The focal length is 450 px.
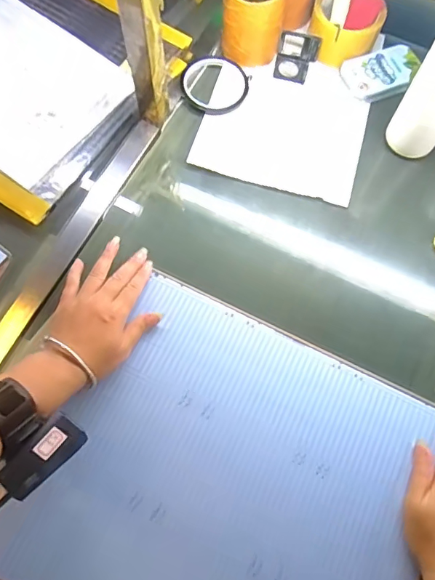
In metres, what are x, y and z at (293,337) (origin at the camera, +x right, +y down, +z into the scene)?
(0.086, 0.054, 0.515)

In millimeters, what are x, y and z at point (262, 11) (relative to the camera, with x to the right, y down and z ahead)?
(57, -347, 567)

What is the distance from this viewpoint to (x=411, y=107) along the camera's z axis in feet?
1.753

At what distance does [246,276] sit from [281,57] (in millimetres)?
299

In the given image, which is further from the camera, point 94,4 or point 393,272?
point 94,4

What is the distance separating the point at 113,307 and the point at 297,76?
1.323ft

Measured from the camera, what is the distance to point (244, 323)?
0.518m

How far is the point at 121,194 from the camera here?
572 mm

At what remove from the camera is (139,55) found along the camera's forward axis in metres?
0.497

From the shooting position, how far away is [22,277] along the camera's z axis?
0.530m

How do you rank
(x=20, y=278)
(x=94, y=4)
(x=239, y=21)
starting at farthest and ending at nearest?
(x=94, y=4) > (x=239, y=21) > (x=20, y=278)

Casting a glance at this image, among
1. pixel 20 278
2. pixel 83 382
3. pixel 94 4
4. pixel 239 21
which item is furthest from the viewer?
pixel 94 4

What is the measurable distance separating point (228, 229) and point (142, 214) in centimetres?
11.0

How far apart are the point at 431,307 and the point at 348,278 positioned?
10.4cm

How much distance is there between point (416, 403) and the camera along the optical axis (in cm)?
49.0

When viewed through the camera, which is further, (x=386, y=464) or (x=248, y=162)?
(x=248, y=162)

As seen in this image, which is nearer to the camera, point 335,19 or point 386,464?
point 386,464

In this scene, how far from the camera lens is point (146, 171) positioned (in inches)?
23.00

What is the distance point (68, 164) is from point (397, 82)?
0.444 metres

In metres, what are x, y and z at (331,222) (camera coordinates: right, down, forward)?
(0.141, -0.084, 0.564)

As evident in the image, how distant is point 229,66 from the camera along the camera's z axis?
631mm

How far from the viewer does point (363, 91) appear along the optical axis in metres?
0.605

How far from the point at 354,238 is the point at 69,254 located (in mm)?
345
